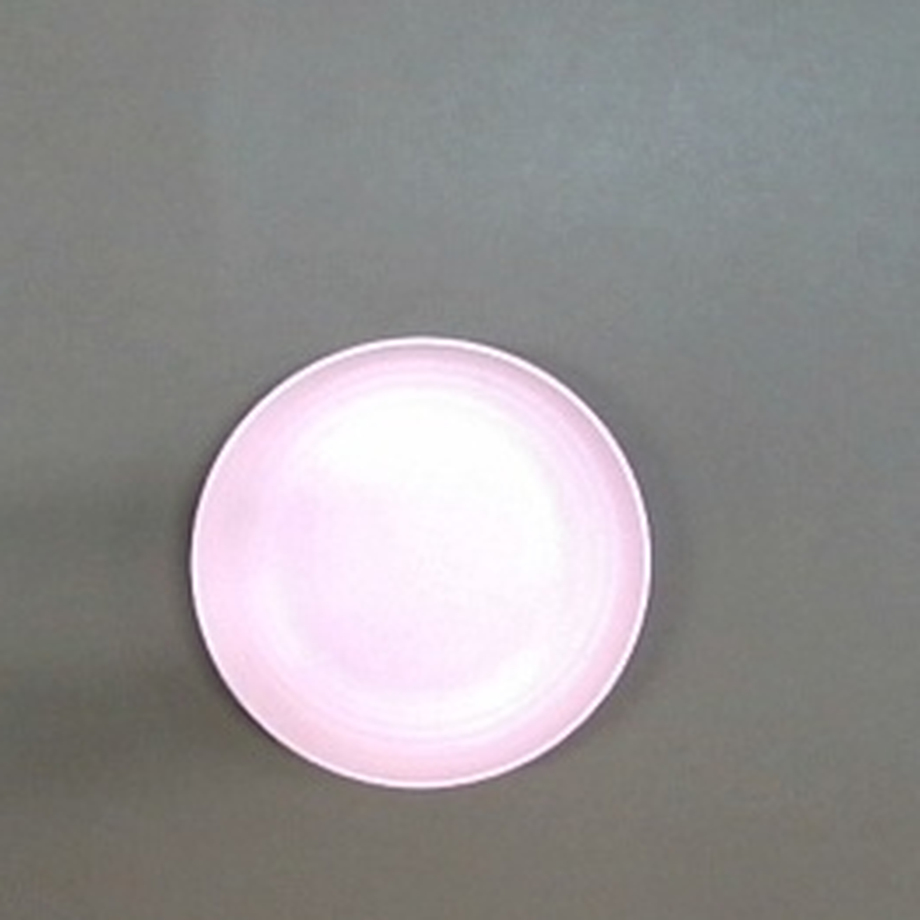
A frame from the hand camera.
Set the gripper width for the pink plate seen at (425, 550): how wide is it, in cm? 19.5 centimetres
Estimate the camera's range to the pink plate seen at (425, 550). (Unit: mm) 597 millimetres
